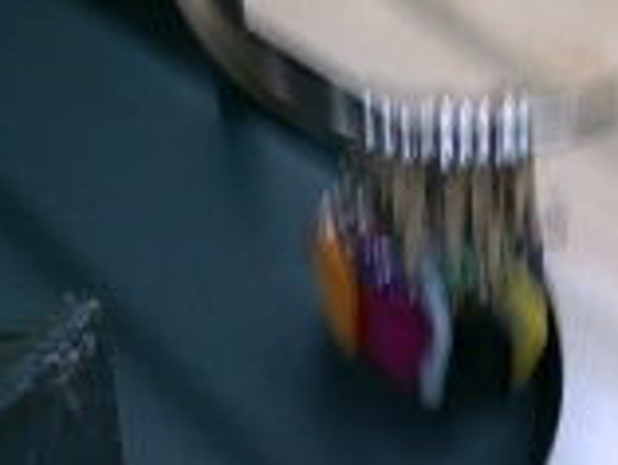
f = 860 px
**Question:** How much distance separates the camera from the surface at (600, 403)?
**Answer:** I'd say 24.5 centimetres.

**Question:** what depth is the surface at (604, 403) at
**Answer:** It's 24.5 centimetres away.

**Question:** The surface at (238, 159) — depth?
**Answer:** It's about 28.4 centimetres away.

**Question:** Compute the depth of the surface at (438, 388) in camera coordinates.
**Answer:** 24.2 centimetres.

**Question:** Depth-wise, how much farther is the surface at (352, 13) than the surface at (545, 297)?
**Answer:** My estimate is 7.0 centimetres.

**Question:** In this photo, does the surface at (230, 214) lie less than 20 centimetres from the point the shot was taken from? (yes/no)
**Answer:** no

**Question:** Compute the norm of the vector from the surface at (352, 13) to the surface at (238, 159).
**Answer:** The distance is about 7.5 centimetres.

